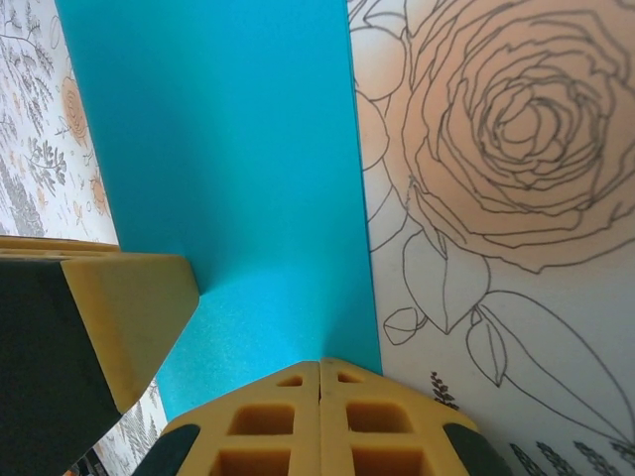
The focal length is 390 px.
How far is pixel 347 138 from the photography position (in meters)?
0.07

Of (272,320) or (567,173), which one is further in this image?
(272,320)

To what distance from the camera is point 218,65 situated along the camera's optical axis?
0.08 meters

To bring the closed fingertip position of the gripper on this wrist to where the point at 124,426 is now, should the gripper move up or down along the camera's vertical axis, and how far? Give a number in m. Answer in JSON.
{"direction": "down", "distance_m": 0.111}

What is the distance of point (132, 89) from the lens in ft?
0.35

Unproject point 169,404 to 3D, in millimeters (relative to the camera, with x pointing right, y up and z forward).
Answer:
(-61, -69, 159)

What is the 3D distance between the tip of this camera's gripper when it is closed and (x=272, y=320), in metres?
0.02

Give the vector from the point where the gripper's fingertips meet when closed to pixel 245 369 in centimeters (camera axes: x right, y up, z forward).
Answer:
(-2.2, -0.5, 2.1)

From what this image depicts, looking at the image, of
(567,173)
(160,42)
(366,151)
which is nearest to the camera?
(567,173)

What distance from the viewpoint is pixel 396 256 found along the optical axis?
0.230ft

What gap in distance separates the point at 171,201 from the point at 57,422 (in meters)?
0.06

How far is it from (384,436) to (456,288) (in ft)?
0.09

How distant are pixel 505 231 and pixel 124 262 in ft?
0.26

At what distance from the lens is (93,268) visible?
0.08 metres

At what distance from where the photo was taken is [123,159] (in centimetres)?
12.2

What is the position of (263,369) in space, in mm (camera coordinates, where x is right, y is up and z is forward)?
(-15, -37, 109)

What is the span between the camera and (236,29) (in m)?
0.08

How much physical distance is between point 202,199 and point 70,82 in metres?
0.12

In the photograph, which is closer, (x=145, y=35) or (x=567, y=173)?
(x=567, y=173)

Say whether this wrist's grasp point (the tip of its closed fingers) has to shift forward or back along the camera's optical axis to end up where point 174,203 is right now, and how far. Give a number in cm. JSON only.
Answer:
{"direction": "forward", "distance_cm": 1.9}

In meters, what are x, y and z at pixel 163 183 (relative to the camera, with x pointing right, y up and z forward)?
(-0.045, 0.015, 0.113)

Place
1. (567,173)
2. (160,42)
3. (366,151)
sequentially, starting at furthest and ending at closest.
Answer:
(160,42)
(366,151)
(567,173)

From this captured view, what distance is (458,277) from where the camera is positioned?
0.06 meters

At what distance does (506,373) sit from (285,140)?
57 millimetres

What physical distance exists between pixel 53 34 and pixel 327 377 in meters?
0.18

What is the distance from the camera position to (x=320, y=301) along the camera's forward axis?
8.5 centimetres
